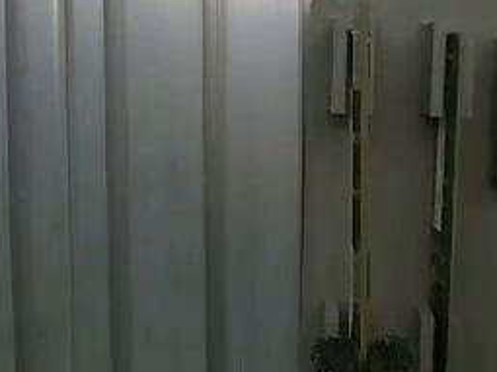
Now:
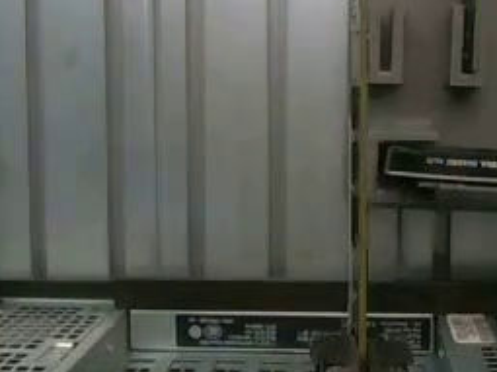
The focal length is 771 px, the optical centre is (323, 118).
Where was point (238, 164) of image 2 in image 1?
out of view
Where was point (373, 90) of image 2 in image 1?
out of view
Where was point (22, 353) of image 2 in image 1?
out of view
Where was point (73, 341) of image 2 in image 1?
out of view
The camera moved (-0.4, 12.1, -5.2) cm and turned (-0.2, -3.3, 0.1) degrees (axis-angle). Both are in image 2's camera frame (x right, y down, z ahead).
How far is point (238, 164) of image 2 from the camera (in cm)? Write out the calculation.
In image 1: out of view, so can't triangulate
Depth ~ 36.9 cm
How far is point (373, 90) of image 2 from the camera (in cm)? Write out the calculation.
In image 1: out of view, so can't triangulate
Depth ~ 35.5 cm
